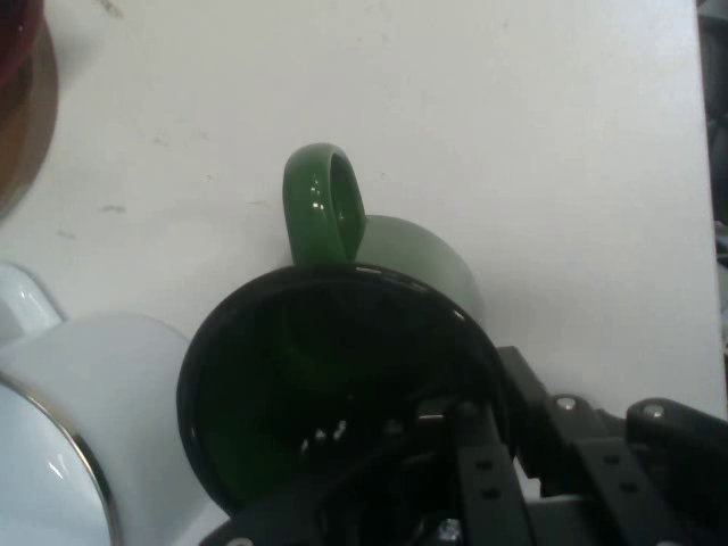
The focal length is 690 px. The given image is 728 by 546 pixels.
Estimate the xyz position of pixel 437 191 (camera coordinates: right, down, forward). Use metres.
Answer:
(0.028, -0.032, 0.270)

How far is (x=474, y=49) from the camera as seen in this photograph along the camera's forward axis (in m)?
0.262

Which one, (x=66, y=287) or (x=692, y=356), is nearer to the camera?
(x=692, y=356)

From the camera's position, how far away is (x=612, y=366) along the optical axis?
26.4cm

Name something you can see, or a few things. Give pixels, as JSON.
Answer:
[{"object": "green mug", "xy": [342, 377]}]

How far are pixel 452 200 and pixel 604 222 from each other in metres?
0.057

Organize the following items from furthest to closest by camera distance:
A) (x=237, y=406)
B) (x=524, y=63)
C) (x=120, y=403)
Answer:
(x=524, y=63) → (x=120, y=403) → (x=237, y=406)

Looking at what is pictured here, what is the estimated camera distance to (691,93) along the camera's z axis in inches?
9.84

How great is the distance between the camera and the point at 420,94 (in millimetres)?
268

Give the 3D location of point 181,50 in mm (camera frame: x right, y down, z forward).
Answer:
(-75, -91, 284)

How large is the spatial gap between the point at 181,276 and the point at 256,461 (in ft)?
0.395

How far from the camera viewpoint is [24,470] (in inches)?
12.08

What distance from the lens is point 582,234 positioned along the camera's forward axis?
26.1 cm

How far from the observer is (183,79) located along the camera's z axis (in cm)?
28.5

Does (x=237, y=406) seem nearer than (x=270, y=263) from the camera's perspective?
Yes

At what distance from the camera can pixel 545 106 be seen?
259mm

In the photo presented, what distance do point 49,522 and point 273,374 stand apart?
165mm

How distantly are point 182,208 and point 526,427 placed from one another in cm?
18.9
